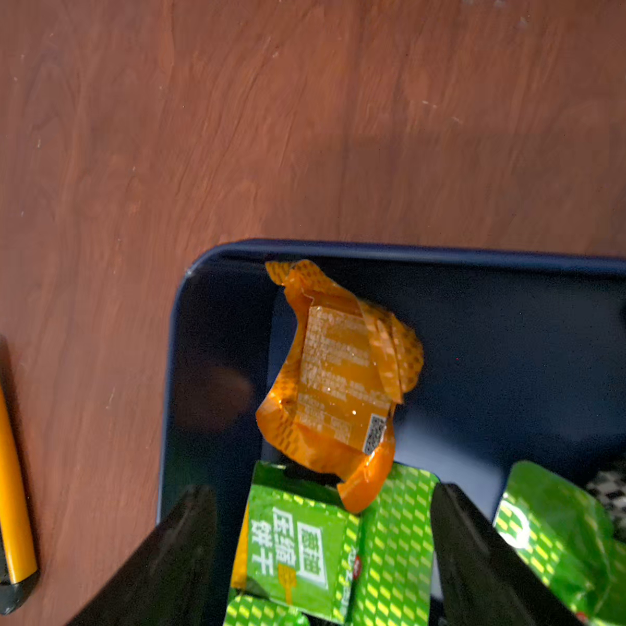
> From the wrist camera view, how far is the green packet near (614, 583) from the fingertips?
6.9 cm
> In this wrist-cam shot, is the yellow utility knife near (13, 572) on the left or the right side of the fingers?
Left
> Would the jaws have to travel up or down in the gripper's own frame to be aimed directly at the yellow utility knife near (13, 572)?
Down
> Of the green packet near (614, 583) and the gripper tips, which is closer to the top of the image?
The gripper tips
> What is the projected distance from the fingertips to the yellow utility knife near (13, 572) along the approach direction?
5.6 cm
